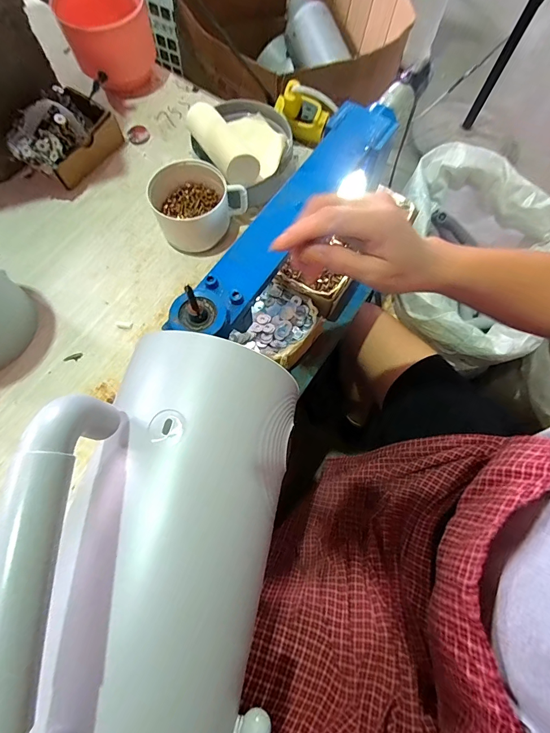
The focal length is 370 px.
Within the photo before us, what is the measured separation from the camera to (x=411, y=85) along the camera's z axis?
0.50 m

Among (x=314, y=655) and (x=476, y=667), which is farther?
(x=314, y=655)

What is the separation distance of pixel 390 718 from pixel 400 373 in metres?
0.45

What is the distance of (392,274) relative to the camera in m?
0.29

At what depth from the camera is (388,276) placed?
29.0 centimetres

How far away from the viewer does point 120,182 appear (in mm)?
613

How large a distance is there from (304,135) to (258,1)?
40.52 inches

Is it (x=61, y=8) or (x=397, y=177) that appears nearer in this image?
(x=61, y=8)

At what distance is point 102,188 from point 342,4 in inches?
43.05

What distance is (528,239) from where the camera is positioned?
2.492 ft

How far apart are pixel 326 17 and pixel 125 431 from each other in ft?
4.81

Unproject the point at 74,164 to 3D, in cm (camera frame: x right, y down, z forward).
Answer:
(-32.5, -32.6, 59.2)

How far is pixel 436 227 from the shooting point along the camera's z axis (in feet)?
3.05

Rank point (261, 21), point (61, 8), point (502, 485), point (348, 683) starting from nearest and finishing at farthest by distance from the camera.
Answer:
1. point (502, 485)
2. point (348, 683)
3. point (61, 8)
4. point (261, 21)

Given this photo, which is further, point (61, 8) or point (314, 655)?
point (61, 8)

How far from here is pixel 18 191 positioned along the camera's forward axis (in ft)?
2.00

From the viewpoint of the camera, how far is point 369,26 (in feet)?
3.69

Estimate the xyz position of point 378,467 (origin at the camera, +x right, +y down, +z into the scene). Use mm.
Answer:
(180, 176, 640)

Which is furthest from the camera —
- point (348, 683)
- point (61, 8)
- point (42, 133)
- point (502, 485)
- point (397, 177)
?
point (397, 177)

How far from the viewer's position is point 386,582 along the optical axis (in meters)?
0.46

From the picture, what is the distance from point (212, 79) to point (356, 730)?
126.9 cm

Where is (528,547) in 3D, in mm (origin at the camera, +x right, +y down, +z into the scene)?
(175, 125, 253)

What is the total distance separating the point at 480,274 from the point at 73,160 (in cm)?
62.3
